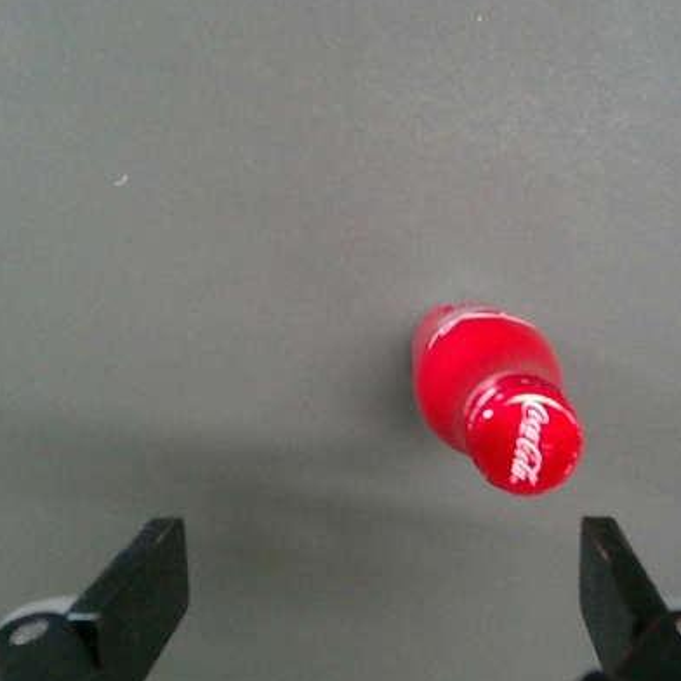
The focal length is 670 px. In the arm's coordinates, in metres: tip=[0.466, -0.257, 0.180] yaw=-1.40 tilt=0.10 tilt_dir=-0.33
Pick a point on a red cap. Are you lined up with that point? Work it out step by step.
Red cap: at (523, 438)
Spot straight below the gripper: (383, 393)
Offset right in the image ≈ 0.032 m
Offset up in the image ≈ 0.023 m, after correcting for the viewing angle (in raw pixels, the point is below the landing spot)
Image right, in the arm's axes = (cos(yaw), sin(yaw)) = (cos(-1.40), sin(-1.40)) = (0.170, -0.985)
Image up, in the arm's axes = (-sin(yaw), cos(yaw)) = (0.985, 0.170)
Move = offset right * image right + offset up * image up = 0.032 * (0.170, -0.985) + 0.023 * (0.985, 0.170) = (0.028, -0.028) m
Target = tip + move = (0.466, -0.257) + (0.028, -0.028) = (0.494, -0.285) m
Length of the move = sqrt(0.028^2 + (-0.028)^2) = 0.040 m
Lined up (within 0.02 m)? 0.040 >= 0.02, so no
